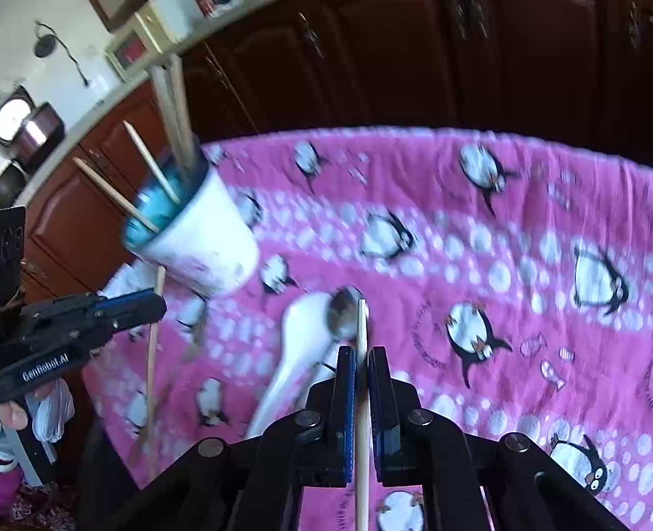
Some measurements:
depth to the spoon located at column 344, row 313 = 249 millimetres
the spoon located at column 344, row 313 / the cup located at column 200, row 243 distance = 143 millimetres
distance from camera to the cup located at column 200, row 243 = 267 millimetres
